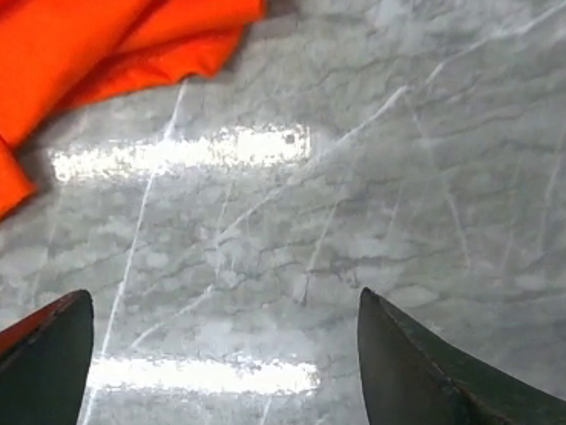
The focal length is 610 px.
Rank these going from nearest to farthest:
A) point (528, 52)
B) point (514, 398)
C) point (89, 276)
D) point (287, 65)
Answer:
point (514, 398) < point (528, 52) < point (287, 65) < point (89, 276)

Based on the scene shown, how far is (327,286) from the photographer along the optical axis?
0.756 ft

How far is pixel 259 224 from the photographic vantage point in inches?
9.34

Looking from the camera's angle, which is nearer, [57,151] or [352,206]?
[352,206]

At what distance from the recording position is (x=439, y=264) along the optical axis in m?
0.22

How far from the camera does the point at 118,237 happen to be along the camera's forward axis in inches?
9.94

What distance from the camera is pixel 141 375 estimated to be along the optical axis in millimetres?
250

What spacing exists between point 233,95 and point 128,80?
46 mm

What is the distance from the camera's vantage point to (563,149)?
0.691ft

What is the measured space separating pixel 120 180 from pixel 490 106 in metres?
0.15

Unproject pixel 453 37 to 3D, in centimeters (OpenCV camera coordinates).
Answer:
(6.0, -6.2, 21.9)

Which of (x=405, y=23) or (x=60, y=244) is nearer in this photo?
(x=405, y=23)

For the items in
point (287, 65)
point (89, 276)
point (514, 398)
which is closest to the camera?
point (514, 398)

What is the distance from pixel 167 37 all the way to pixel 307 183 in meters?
0.08

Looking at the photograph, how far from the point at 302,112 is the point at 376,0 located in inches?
1.90

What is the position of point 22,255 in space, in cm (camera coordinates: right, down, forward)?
(-11.8, 1.9, 26.5)

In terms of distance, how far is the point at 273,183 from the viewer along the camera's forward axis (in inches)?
9.28

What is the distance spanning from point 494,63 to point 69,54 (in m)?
0.16

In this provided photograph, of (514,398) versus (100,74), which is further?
(100,74)

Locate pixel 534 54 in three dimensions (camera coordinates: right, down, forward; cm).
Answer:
(8.6, -5.4, 21.3)

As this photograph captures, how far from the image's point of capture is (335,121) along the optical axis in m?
0.23

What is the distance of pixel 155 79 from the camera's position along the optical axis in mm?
244

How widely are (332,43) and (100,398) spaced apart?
17.6 cm
